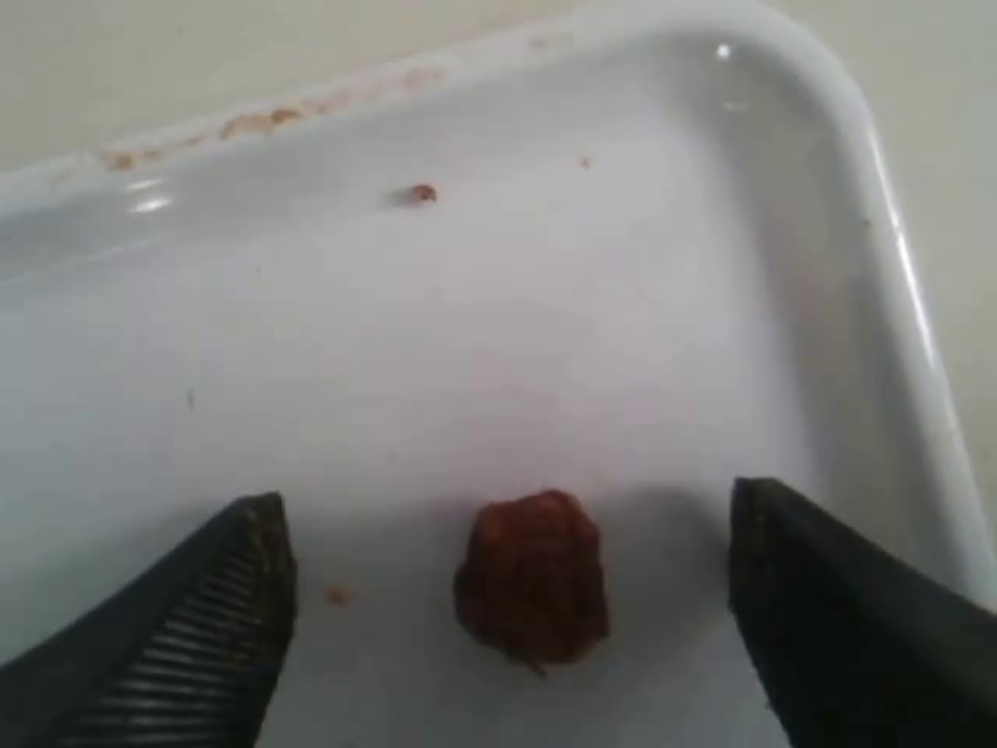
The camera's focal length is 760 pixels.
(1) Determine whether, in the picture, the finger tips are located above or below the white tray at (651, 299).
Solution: Below
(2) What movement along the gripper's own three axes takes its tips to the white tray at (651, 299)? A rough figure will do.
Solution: Right by 24 millimeters, up by 33 millimeters and forward by 21 millimeters
